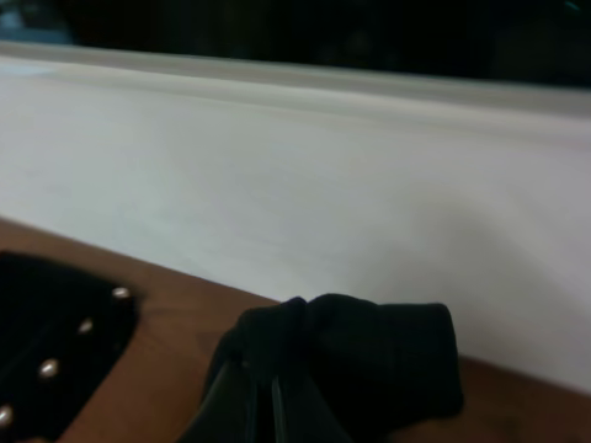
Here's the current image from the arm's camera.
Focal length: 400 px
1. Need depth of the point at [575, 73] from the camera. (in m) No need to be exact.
~0.36 metres.
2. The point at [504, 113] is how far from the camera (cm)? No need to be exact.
~36 centimetres.
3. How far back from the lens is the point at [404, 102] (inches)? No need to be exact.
~15 inches.
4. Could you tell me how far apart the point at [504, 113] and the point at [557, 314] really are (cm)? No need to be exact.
~26 centimetres.
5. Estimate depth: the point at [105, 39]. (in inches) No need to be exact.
~19 inches.
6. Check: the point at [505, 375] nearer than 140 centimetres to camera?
Yes.
